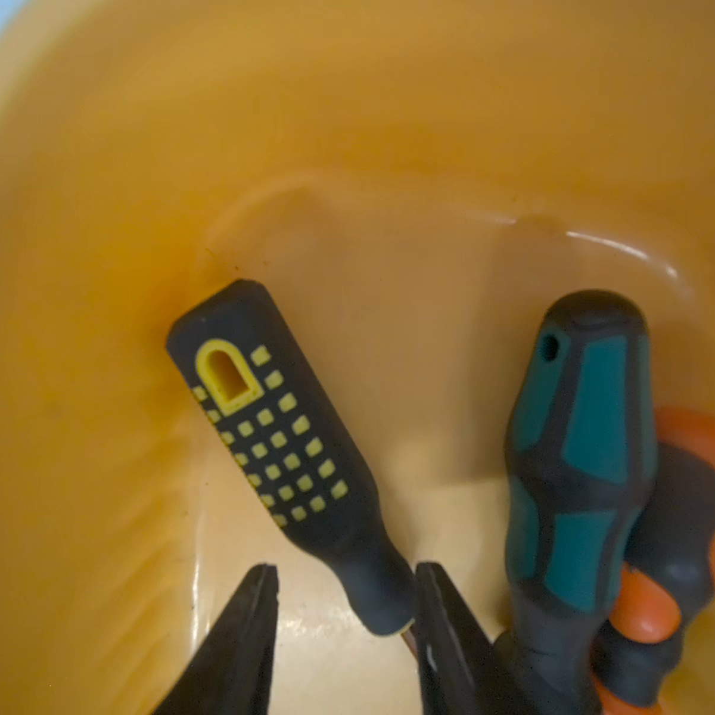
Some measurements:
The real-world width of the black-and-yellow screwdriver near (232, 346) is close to 2.4 centimeters.
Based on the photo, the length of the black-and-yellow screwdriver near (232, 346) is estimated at 8.9 centimeters.
